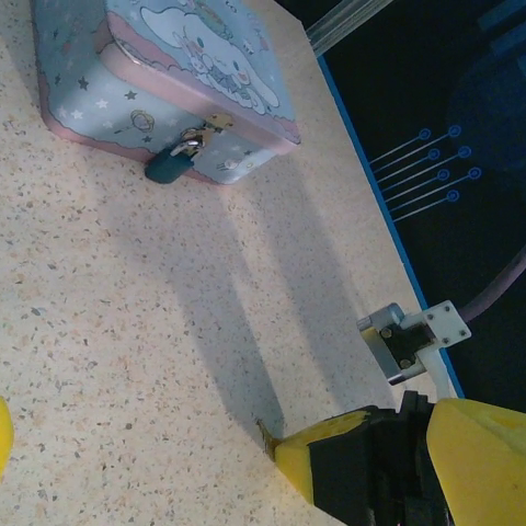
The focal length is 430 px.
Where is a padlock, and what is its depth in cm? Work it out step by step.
Pixel: (172, 163)
Opposite edges: (151, 179), (202, 139)
Apparent span = √((202 - 151)² + (179 - 139)²) = 65 px
True span ≈ 4.5 cm
Depth = focal length × true span / apparent span = 430 × 4.5 / 65 = 29.8 cm
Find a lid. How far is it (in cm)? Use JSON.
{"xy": [204, 57], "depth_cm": 26.1}
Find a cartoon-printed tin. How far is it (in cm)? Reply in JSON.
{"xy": [138, 73], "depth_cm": 21.6}
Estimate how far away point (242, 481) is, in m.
0.258
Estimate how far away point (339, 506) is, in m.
0.240
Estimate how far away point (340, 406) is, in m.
0.370
